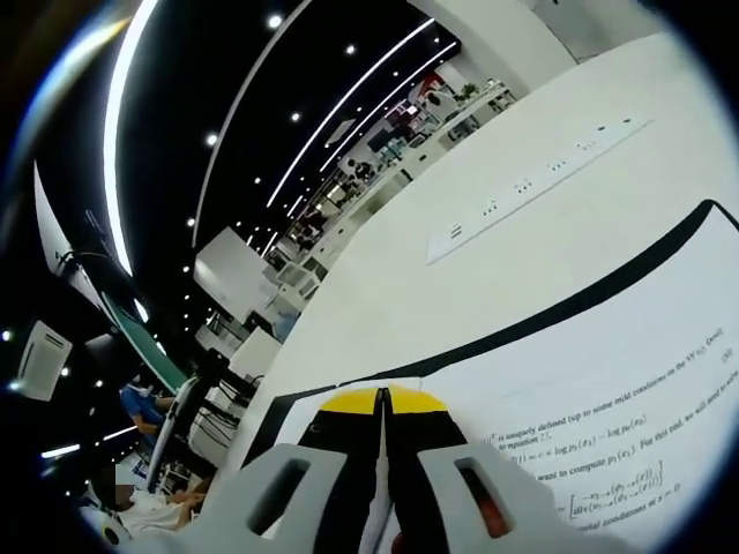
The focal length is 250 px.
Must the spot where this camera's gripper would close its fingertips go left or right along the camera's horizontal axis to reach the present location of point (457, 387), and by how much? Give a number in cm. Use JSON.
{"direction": "right", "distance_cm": 3.6}

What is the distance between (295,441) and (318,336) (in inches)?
8.02

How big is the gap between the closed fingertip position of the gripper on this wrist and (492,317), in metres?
0.076

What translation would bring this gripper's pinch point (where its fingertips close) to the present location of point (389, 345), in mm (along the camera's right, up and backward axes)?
(5, 8, -78)

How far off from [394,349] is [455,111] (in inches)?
172.08

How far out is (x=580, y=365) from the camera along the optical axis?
2.57 inches

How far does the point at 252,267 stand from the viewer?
164.33 inches

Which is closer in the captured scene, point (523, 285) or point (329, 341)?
point (523, 285)

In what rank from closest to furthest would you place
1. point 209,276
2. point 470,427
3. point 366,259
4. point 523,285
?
point 470,427
point 523,285
point 366,259
point 209,276

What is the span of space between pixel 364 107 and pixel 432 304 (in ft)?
21.733

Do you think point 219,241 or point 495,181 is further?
point 219,241

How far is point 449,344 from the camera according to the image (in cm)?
14.8

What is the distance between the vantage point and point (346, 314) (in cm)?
35.0

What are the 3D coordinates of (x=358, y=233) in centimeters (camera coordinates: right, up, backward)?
(-7.5, 18.2, -89.5)

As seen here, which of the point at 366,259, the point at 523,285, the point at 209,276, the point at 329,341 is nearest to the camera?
the point at 523,285

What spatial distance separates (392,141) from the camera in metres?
4.865

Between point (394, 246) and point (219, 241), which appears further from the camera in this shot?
point (219, 241)

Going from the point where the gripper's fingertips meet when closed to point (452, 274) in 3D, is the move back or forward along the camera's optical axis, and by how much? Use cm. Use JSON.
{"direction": "forward", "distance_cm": 8.1}

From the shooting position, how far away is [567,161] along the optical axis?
0.161 meters

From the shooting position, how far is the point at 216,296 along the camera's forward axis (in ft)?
13.053

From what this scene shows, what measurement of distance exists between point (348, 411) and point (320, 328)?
33.8 cm

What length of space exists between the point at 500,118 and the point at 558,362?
28.39 inches

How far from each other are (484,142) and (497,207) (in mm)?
356

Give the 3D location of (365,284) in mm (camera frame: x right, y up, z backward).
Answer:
(-21, -3, -382)

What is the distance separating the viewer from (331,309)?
0.433 m

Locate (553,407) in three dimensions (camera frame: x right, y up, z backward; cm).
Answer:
(6.4, -4.6, -6.4)

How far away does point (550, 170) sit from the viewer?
0.179 meters
